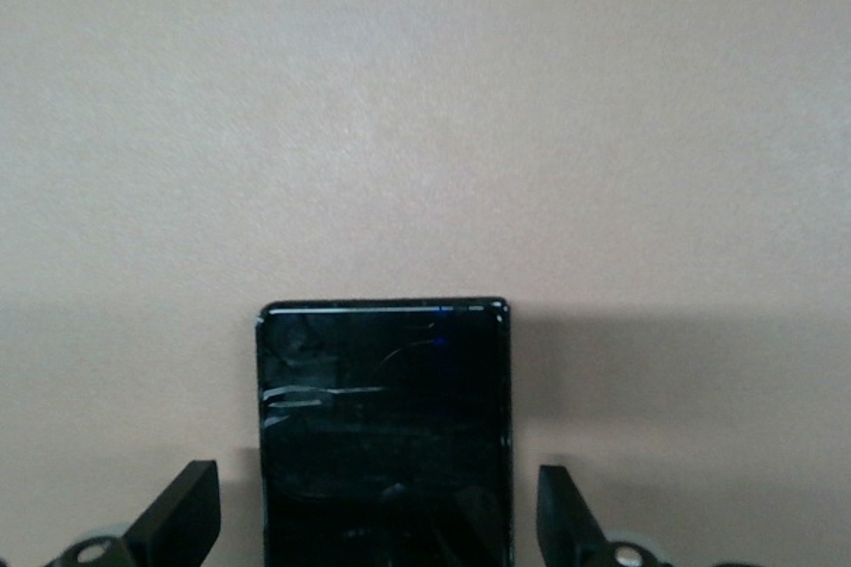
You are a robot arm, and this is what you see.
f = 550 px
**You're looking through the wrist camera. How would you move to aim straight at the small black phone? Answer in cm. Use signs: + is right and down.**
+0.2, -2.4

